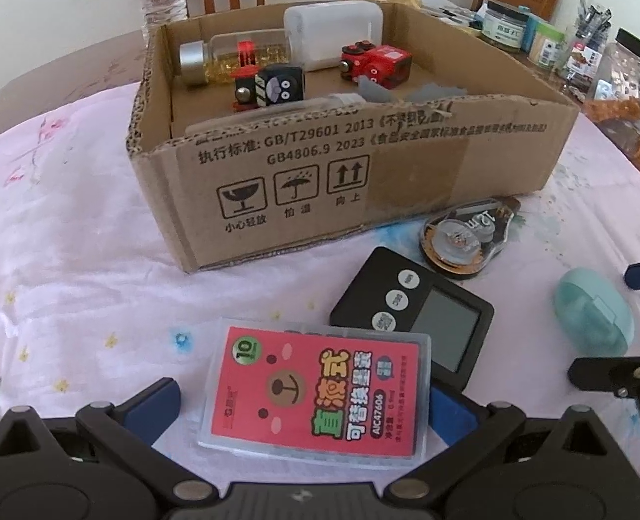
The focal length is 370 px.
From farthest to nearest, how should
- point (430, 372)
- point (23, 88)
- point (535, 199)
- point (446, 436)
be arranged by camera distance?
point (23, 88)
point (535, 199)
point (430, 372)
point (446, 436)

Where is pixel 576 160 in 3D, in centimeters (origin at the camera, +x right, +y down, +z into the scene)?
(24.2, -9.9, 27.8)

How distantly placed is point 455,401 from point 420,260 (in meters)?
0.095

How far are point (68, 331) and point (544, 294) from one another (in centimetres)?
25.7

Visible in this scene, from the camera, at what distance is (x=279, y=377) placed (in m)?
0.135

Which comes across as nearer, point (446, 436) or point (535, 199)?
point (446, 436)

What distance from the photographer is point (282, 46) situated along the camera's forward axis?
0.274m

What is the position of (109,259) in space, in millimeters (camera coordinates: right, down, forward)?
(-115, -2, 179)

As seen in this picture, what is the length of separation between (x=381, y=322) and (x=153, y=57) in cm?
22.0

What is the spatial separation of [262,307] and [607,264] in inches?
9.21

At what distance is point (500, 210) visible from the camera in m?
0.207

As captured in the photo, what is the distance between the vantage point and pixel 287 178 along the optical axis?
15.3cm

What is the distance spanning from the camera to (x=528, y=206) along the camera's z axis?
226 mm

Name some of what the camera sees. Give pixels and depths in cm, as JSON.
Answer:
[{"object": "red case", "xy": [318, 393], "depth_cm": 13.2}, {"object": "black timer", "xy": [424, 316], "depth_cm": 16.2}, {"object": "pink cloth", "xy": [34, 269], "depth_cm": 17.1}]

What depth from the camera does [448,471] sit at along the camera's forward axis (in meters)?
0.061

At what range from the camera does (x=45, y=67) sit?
0.429 m

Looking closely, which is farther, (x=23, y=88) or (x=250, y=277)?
(x=23, y=88)

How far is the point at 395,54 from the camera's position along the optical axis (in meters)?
0.276
